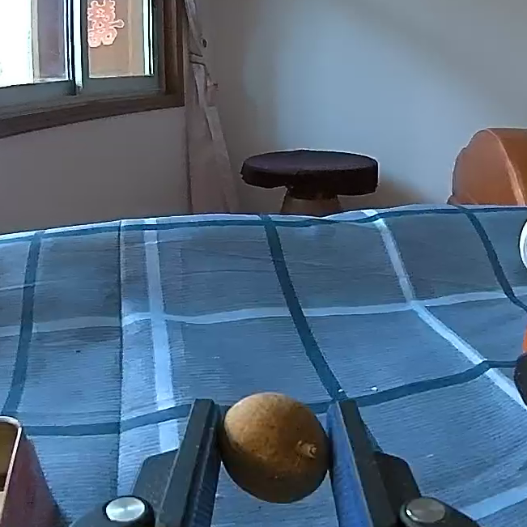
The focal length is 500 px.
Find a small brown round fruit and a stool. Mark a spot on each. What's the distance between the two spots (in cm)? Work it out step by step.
Small brown round fruit: at (274, 449), depth ≈ 10.4 cm
Stool: at (315, 179), depth ≈ 209.9 cm
Offset across the image ≈ 53.4 cm
Depth offset = 209.9 - 10.4 = 199.5 cm
Straight-line distance = sqrt(offset across the image^2 + depth offset^2) = sqrt(53.4^2 + 199.5^2) = 206.5 cm
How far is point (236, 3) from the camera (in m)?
2.353
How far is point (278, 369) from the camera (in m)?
0.319
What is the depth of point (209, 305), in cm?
37.5
